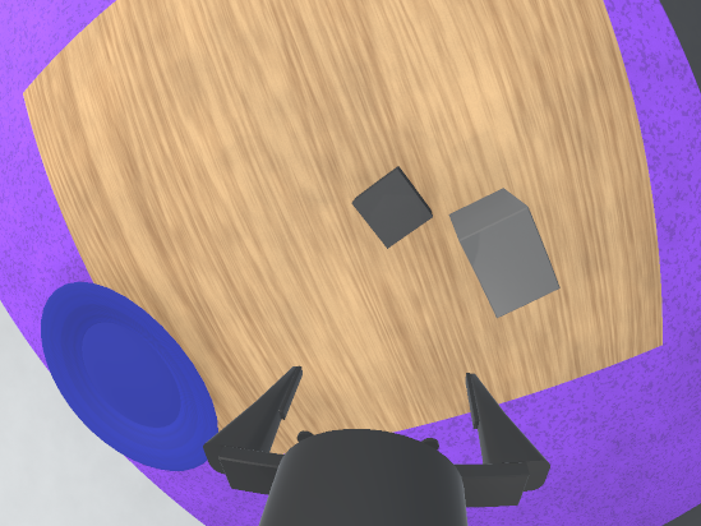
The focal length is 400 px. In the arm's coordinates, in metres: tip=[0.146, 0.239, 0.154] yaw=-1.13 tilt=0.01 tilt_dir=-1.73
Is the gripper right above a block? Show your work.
Block: pixel (392, 207)
Spot straight below the gripper: (391, 298)
Gap right in the image ≈ 0.001 m
Gap up in the image ≈ 0.058 m
Image right, in the arm's axes = (cos(yaw), sin(yaw)) = (cos(-1.13), sin(-1.13)) = (0.427, -0.904)
Image up, in the arm's axes = (-sin(yaw), cos(yaw)) = (0.904, 0.427)
Move = gap right × image right + gap up × image up = 0.001 × (0.427, -0.904) + 0.058 × (0.904, 0.427) = (0.053, 0.024) m
Goal = tip + move = (0.146, 0.239) + (0.053, 0.024) = (0.199, 0.263) m
Length of the move = √(0.053² + 0.024²) = 0.058 m
Lined up (within 0.02 m)? 0.058 ≥ 0.02, so no
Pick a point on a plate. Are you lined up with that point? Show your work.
Plate: pixel (127, 377)
Spot straight below the gripper: (391, 298)
Gap right in the image ≈ -0.221 m
Gap up in the image ≈ -0.082 m
Image right, in the arm's axes = (cos(yaw), sin(yaw)) = (cos(-1.13), sin(-1.13)) = (0.427, -0.904)
Image up, in the arm's axes = (-sin(yaw), cos(yaw)) = (0.904, 0.427)
Move = gap right × image right + gap up × image up = -0.221 × (0.427, -0.904) + (-0.082) × (0.904, 0.427) = (-0.168, 0.165) m
Goal = tip + move = (0.146, 0.239) + (-0.168, 0.165) = (-0.022, 0.404) m
Length of the move = √((-0.168)² + 0.165²) = 0.235 m
Lined up (within 0.02 m)? 0.235 ≥ 0.02, so no
